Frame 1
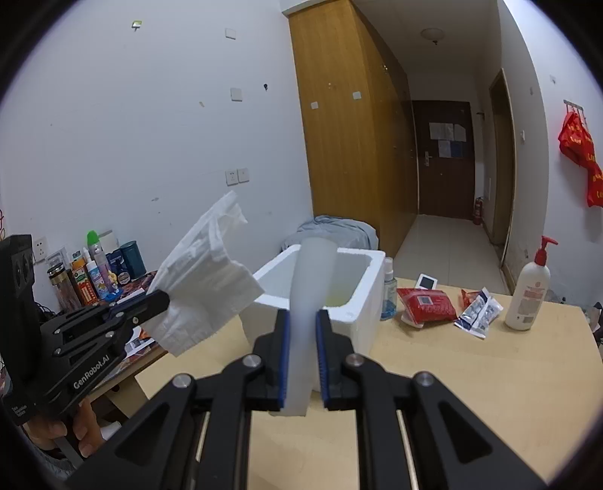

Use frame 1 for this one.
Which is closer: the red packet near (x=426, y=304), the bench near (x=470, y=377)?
bench

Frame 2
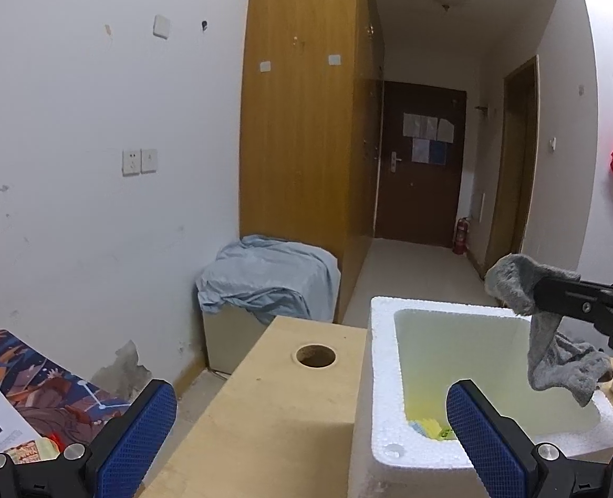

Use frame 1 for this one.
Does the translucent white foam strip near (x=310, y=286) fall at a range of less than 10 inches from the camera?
Yes.

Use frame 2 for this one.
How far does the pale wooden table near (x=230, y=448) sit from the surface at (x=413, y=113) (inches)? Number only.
161.3

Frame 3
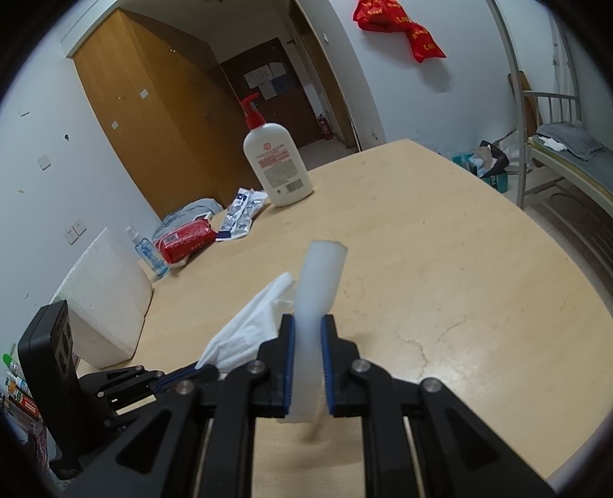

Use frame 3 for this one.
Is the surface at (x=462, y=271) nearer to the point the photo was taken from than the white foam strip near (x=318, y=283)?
No.

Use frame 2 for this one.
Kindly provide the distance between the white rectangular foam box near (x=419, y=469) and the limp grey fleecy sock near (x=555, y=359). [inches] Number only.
4.5

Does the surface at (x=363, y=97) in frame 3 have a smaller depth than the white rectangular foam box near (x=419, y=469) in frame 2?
No.

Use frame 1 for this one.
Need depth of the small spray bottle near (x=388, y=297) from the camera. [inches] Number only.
16.7

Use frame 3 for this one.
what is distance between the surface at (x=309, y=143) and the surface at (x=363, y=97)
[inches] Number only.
101.2

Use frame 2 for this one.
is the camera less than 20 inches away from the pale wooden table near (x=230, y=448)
Yes.

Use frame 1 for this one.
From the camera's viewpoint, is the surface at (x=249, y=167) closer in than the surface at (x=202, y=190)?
No.

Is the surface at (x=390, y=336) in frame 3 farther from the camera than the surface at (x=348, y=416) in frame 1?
No.

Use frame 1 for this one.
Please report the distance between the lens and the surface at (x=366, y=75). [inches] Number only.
48.4

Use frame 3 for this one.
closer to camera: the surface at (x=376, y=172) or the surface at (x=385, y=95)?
surface at (x=376, y=172)

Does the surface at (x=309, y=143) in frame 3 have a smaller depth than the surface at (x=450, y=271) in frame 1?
No.

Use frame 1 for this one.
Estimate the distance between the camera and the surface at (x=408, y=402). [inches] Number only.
2.4

